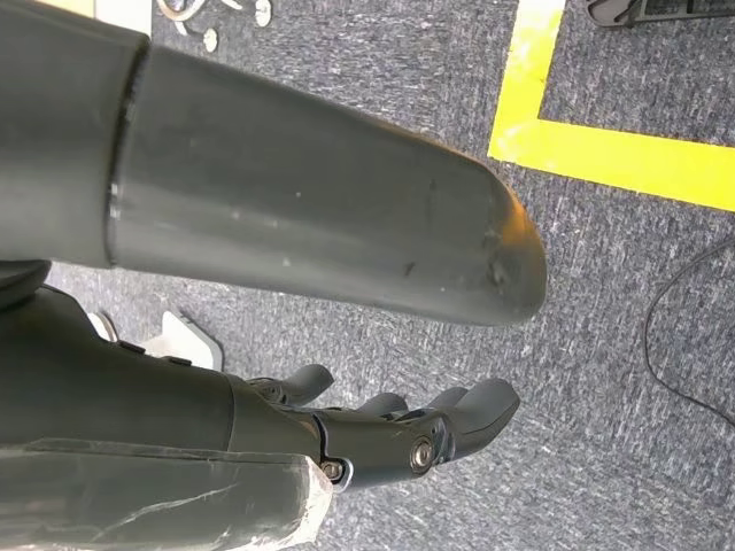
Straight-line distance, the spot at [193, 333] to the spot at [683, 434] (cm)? approximately 98.9 centimetres
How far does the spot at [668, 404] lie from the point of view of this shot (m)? approximately 0.504 metres
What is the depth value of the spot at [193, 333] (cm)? approximately 116.0 centimetres
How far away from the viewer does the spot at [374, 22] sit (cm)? approximately 73.0 centimetres
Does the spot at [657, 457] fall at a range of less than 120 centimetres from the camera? yep
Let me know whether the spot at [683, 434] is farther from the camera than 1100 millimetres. nope
